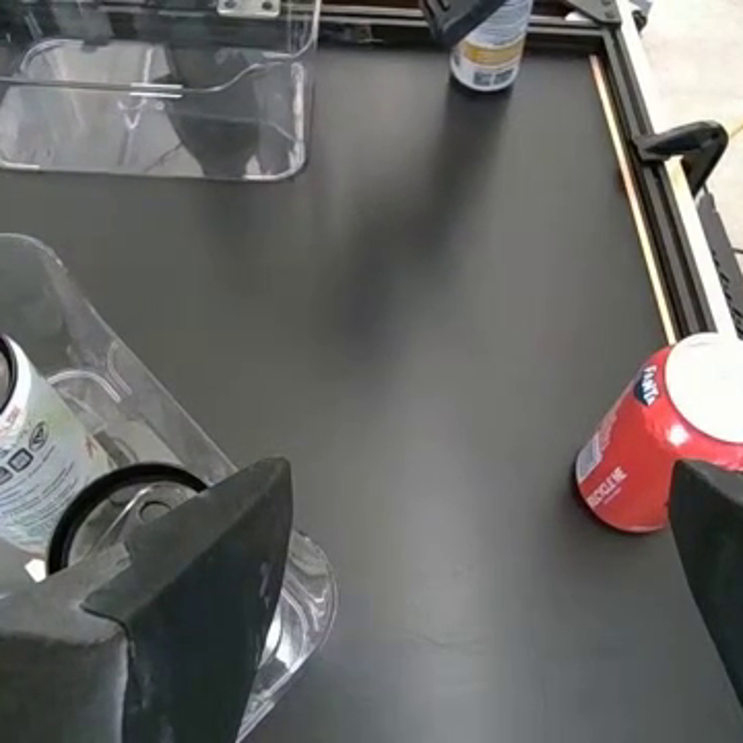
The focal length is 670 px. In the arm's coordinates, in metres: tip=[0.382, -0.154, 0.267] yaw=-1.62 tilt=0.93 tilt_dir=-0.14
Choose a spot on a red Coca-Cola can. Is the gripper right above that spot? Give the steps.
Red Coca-Cola can: pixel (702, 403)
Spot straight below the gripper: (378, 697)
Offset right in the image ≈ 0.128 m
Offset up in the image ≈ 0.099 m
Image right, in the arm's axes = (cos(yaw), sin(yaw)) = (cos(-1.62), sin(-1.62)) = (-0.049, -0.999)
Image up, in the arm's axes = (-sin(yaw), cos(yaw)) = (0.999, -0.049)
Move = offset right × image right + offset up × image up = 0.128 × (-0.049, -0.999) + 0.099 × (0.999, -0.049) = (0.093, -0.133) m
Target = tip + move = (0.382, -0.154) + (0.093, -0.133) = (0.475, -0.287) m
Distance to move = √(0.093² + (-0.133)²) = 0.162 m
Lined up (within 0.02 m)? 0.162 ≥ 0.02, so no
